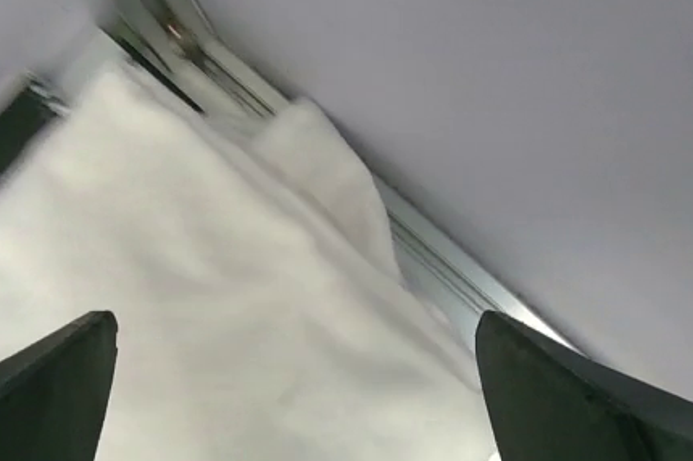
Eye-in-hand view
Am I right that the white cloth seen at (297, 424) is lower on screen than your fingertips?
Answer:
Yes.
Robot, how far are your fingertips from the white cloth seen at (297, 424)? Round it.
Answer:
About 3 in from the white cloth seen at (297, 424).
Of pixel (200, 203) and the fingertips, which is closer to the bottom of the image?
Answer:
The fingertips are nearer the bottom of the image than pixel (200, 203).
